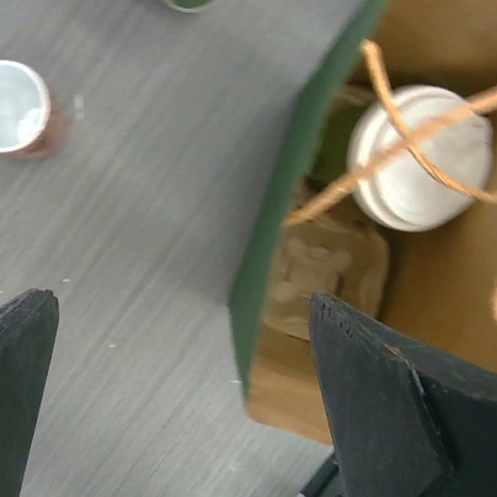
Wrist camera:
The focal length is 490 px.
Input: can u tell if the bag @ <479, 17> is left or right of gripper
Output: right
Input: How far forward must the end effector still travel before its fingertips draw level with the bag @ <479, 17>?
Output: 169 millimetres
